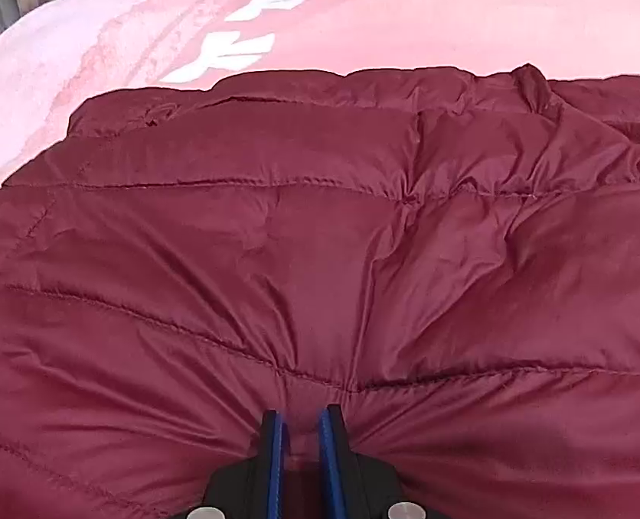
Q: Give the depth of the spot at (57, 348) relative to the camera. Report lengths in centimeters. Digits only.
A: 13.4
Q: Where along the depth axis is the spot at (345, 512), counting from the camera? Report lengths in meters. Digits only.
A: 0.075
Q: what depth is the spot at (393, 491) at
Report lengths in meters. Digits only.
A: 0.081
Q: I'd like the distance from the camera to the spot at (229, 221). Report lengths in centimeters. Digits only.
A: 16.0
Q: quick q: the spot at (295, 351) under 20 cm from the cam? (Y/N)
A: Y
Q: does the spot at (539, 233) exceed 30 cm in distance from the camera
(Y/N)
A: N
